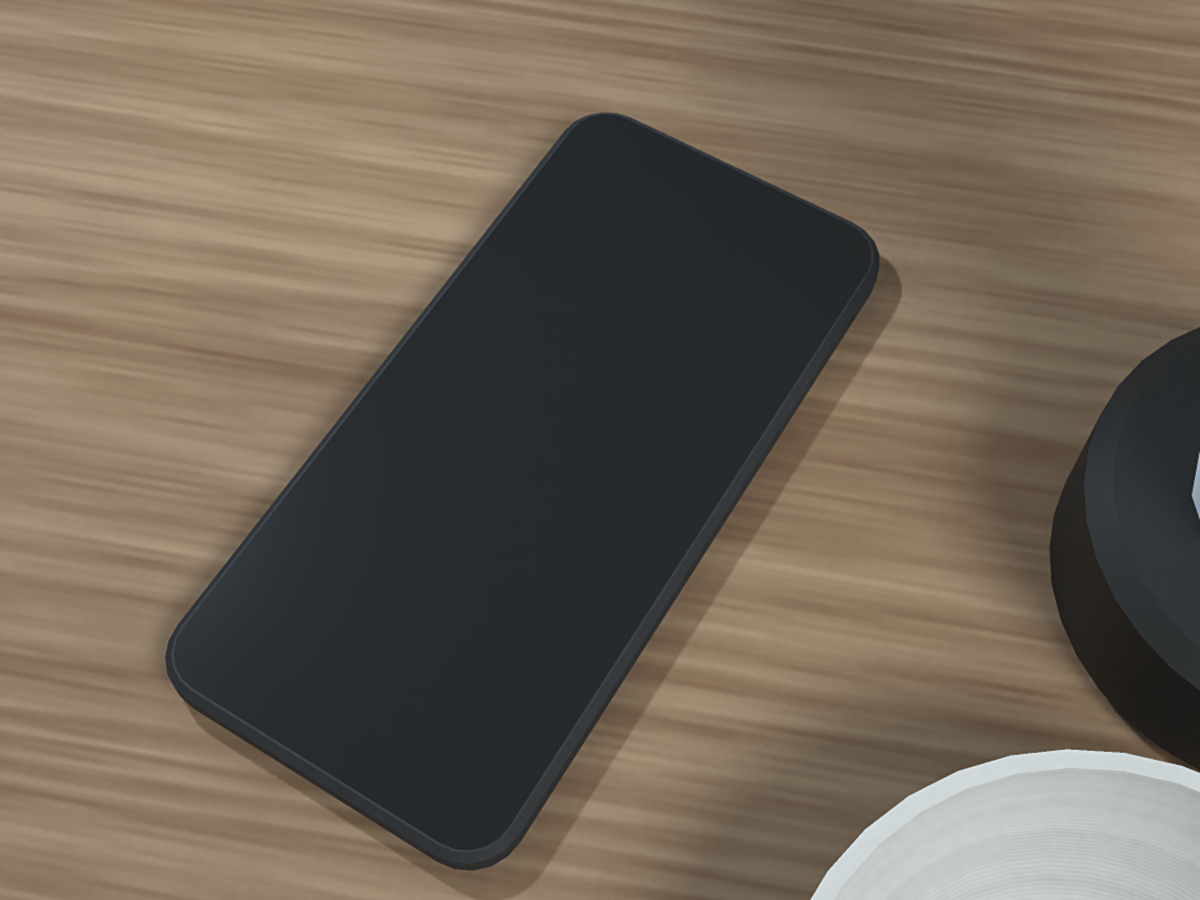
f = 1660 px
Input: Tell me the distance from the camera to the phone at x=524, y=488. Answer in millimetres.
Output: 319 mm
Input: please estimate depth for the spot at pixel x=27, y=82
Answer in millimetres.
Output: 378 mm
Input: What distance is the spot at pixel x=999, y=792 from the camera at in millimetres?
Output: 268 mm
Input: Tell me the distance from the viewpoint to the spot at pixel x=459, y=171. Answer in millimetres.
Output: 365 mm
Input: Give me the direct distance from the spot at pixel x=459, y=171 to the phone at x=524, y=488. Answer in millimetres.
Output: 84 mm
